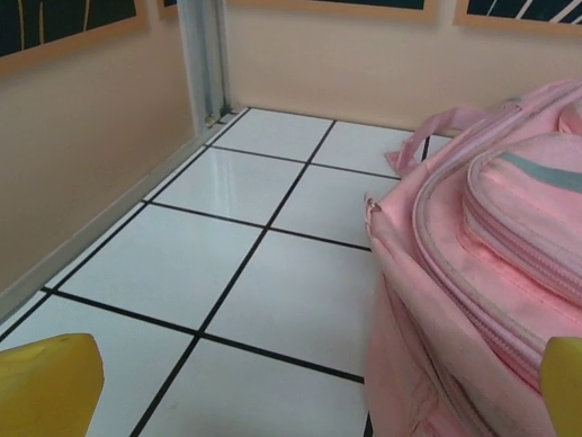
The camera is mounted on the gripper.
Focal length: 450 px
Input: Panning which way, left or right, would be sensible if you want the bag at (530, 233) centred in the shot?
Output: right
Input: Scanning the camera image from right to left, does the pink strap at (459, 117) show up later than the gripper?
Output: no
